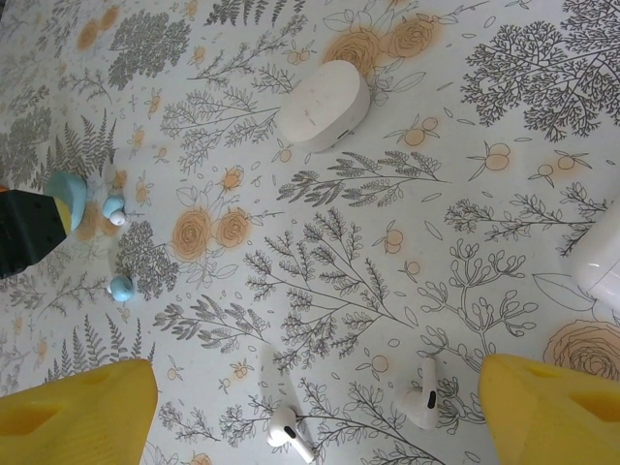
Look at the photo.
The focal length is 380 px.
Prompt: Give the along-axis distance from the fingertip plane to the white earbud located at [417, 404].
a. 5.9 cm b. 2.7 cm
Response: a

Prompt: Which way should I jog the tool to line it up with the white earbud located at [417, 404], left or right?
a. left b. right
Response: b

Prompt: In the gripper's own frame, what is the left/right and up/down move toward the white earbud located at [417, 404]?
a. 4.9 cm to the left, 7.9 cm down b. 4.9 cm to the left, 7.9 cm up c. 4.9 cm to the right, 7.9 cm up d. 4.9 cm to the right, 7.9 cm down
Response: d

